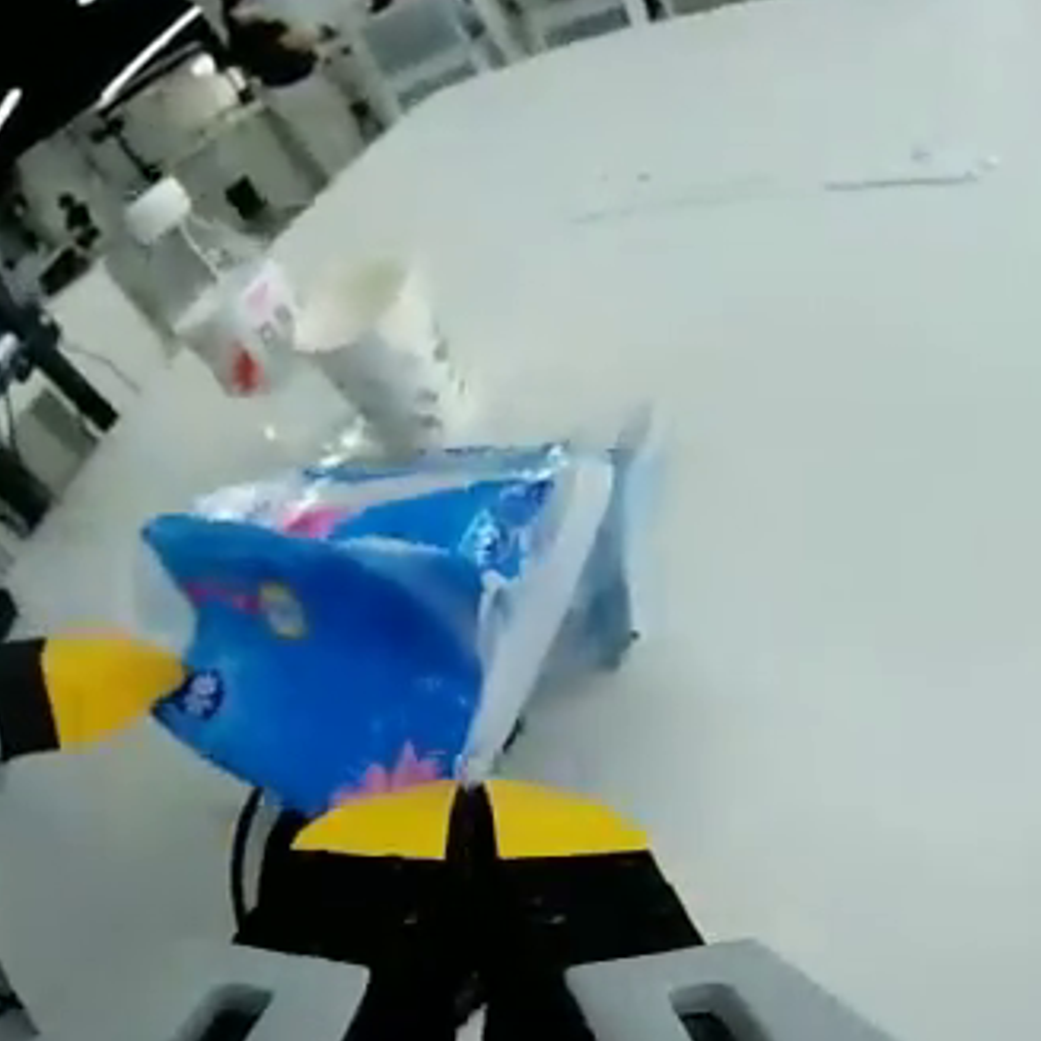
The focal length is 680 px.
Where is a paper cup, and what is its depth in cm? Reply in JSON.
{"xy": [370, 339], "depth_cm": 28.4}
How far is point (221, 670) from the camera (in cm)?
18.8
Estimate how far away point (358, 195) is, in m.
0.774
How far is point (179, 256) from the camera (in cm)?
29.7
